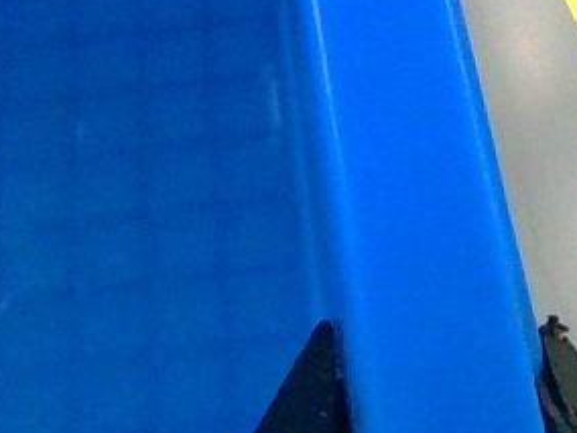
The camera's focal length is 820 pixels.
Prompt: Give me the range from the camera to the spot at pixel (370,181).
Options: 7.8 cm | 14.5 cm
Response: 7.8 cm

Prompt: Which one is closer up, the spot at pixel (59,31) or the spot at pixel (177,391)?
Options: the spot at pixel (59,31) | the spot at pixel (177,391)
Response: the spot at pixel (177,391)

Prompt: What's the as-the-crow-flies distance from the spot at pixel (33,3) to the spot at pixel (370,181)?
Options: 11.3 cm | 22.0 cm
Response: 22.0 cm

